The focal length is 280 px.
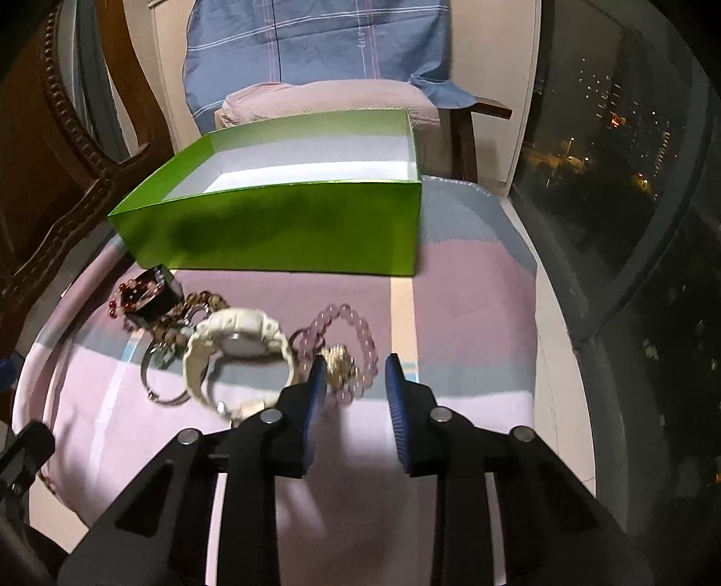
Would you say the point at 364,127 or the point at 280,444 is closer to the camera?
the point at 280,444

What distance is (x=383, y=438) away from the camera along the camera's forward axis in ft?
0.409

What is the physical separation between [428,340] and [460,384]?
0.034 m

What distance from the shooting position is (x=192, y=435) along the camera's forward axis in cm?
6.3

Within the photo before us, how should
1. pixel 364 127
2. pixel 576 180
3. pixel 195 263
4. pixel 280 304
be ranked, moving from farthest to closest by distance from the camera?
pixel 576 180 → pixel 364 127 → pixel 195 263 → pixel 280 304

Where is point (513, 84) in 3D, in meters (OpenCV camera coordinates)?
(0.586, -0.775, 0.685)

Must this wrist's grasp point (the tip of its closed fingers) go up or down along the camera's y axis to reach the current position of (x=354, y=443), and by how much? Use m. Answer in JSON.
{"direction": "down", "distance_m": 0.038}

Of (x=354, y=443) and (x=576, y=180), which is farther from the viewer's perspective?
(x=576, y=180)

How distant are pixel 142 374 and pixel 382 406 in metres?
0.168

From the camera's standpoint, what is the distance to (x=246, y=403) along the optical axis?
13.7cm

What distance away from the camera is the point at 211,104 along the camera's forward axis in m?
0.673

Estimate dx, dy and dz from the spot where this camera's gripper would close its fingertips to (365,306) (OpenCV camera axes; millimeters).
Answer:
(5, -28, 51)

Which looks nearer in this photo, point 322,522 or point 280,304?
point 322,522

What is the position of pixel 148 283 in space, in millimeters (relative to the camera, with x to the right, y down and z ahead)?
(-174, -8, 185)

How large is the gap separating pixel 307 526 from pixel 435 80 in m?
1.058

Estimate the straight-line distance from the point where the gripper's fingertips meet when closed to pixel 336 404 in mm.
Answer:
27

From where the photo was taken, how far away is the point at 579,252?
62.5 centimetres

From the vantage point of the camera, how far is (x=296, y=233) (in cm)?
17.4

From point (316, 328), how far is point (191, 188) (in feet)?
0.905

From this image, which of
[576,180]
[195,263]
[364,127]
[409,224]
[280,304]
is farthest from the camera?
[576,180]

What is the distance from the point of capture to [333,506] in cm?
10.2

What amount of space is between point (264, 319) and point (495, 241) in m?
0.185

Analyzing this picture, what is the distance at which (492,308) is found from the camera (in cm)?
16.7

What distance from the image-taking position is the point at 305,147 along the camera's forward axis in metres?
0.315

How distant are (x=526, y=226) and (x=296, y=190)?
3.550ft

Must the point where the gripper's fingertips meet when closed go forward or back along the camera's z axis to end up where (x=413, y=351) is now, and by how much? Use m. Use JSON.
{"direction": "forward", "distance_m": 0.028}

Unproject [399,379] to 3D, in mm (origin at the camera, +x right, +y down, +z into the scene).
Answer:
(16, 32, 99)
